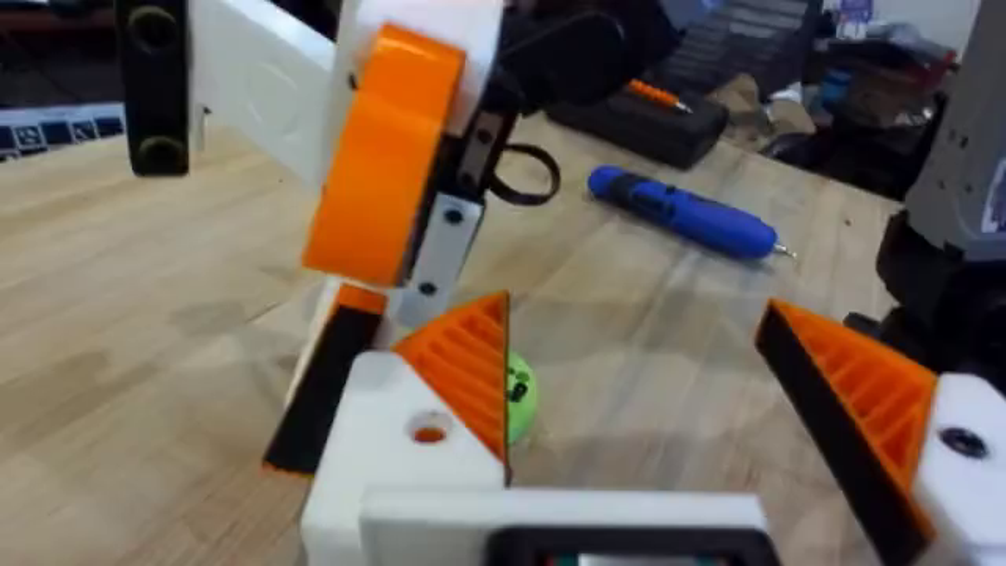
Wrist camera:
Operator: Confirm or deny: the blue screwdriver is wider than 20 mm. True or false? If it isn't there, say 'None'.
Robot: true
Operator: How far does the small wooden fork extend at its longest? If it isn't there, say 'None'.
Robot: None
